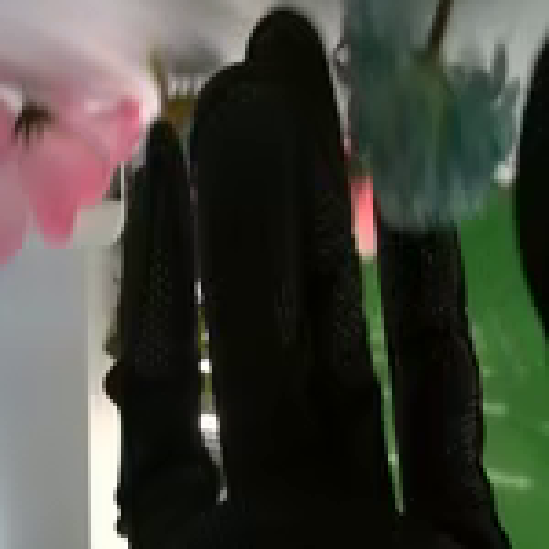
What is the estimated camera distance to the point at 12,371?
2.893m

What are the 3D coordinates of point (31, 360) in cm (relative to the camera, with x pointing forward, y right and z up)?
(284.4, -156.8, -31.9)

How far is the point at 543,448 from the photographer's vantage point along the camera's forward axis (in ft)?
3.677

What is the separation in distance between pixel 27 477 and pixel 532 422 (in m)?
3.007

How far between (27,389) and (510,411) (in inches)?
113.30

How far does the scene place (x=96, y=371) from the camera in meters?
2.765

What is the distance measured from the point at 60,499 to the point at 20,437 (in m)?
0.372

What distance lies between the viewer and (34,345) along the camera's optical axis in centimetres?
283.2

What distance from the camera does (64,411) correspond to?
109.46 inches

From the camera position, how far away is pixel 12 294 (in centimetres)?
287.3

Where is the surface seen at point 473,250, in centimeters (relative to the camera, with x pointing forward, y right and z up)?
(117.4, 59.4, 4.1)

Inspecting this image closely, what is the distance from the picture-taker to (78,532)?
2773mm

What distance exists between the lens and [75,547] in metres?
2.783

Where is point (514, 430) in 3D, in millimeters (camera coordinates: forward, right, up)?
(1150, 715, -260)

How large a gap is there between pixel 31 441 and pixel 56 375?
0.334 m

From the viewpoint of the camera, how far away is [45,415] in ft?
9.260
